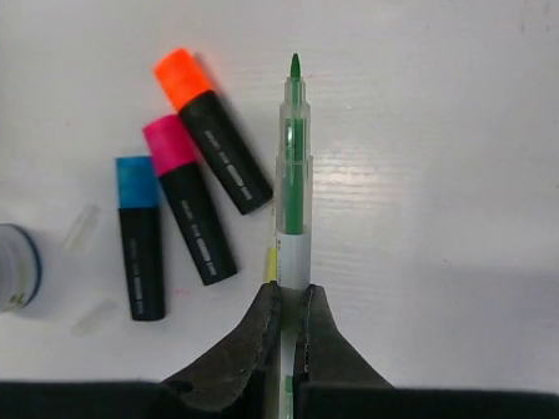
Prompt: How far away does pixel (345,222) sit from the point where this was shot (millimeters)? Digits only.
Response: 279

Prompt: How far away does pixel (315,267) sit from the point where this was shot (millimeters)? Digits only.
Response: 286

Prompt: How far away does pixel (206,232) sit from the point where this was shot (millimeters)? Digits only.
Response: 296

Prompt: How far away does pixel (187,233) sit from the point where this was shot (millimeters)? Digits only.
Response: 300

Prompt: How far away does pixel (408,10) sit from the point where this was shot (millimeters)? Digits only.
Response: 266

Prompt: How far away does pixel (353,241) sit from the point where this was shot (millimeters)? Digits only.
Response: 278

